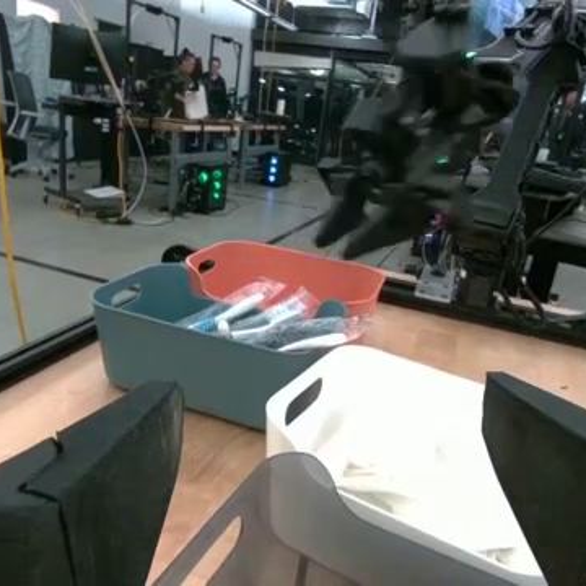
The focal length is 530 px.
(1) The gripper tips — how far from the teal bin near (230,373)?
1: 18.1 cm
2: 28.9 cm
3: 11.3 cm
4: 7.1 cm
Solution: 2: 28.9 cm
